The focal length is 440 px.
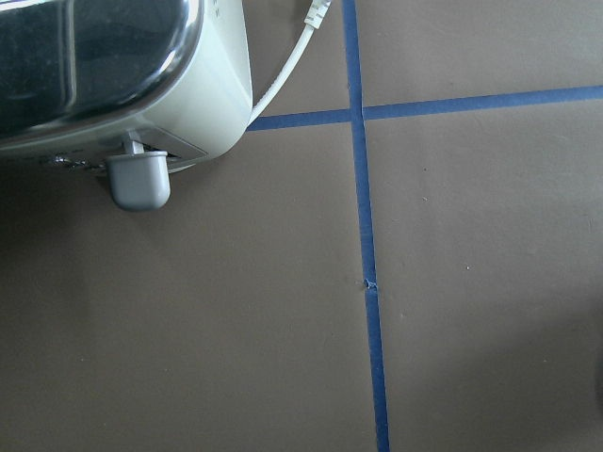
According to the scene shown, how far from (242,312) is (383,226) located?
13.0cm

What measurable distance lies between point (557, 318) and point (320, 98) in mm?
252

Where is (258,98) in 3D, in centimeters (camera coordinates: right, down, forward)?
(-3.3, -9.9, 33.2)

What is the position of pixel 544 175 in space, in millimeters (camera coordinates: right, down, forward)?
(185, -41, 335)

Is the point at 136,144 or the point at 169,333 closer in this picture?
the point at 136,144

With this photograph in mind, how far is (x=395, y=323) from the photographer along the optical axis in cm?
34.6

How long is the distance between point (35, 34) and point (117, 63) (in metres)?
0.029

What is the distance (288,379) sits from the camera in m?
0.350

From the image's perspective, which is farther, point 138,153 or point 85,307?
point 85,307

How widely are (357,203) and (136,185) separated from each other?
184 millimetres

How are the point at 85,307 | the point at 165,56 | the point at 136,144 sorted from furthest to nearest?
1. the point at 85,307
2. the point at 136,144
3. the point at 165,56

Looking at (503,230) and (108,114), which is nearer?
(108,114)

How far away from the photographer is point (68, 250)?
1.128ft

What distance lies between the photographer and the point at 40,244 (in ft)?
1.127

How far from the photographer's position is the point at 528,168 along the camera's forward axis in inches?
13.16

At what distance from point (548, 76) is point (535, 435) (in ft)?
0.925

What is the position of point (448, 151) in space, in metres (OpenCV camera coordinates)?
(0.112, -0.059, 0.334)

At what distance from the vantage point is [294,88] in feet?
1.089

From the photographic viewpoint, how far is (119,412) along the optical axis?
1.159 feet

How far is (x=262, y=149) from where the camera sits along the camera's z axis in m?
0.336

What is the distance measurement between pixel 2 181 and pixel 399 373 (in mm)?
346

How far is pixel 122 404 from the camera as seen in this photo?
35.3 centimetres

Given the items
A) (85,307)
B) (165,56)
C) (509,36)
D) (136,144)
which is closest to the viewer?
(165,56)
